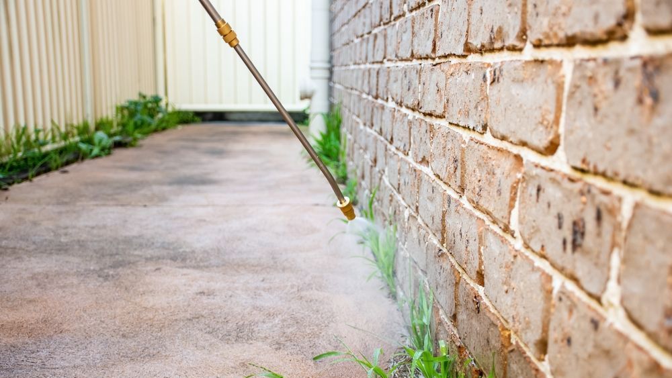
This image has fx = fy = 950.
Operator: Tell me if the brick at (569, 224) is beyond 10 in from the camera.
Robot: yes
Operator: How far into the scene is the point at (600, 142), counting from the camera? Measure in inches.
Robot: ~33.5 in
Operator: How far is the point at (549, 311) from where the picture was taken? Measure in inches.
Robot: ~37.7 in
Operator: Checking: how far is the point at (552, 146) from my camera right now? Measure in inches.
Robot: ~37.5 in
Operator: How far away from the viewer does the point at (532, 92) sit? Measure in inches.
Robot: ~39.2 in
